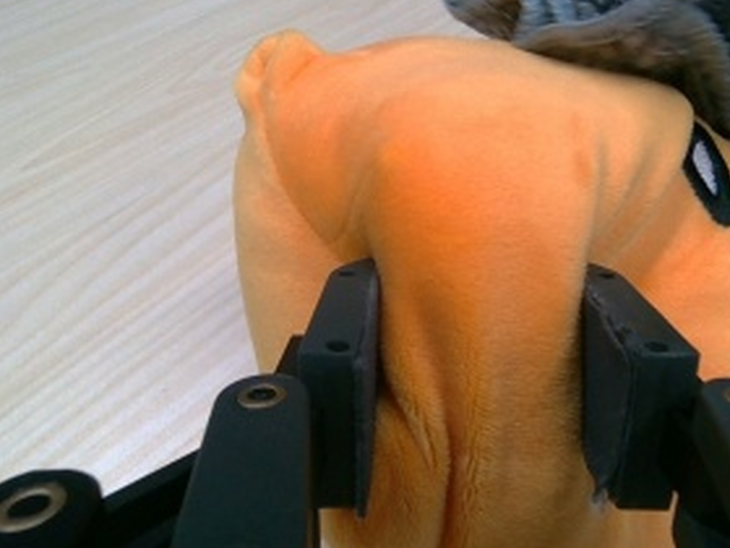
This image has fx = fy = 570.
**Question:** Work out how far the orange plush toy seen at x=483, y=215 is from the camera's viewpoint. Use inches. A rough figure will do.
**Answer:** 3 inches.

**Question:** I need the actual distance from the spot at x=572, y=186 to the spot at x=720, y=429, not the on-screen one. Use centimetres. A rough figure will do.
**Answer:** 4 centimetres.

